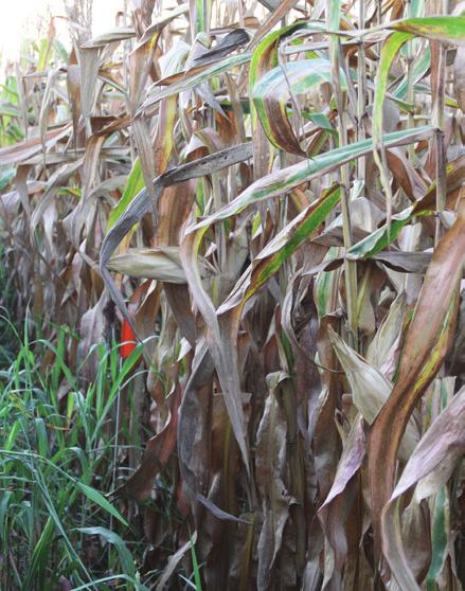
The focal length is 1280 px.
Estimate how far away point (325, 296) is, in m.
2.729
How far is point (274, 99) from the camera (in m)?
2.312
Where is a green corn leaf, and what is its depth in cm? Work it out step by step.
Location: (306, 173)
Opposite edges: (188, 230), (429, 126)
Apparent size = √((429 - 188)² + (230 - 126)²) = 262 px
Real size ≈ 48.3 cm
Depth = focal length × real size / apparent size = 1280 × 48.3 / 262 = 236.0 cm
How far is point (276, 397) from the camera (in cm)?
292.5
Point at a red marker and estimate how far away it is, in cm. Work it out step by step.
Location: (127, 339)
Opposite edges: (126, 320), (127, 356)
Apparent size = √((127 - 126)² + (356 - 320)²) = 36 px
Real size ≈ 9.7 cm
Depth = focal length × real size / apparent size = 1280 × 9.7 / 36 = 344.9 cm
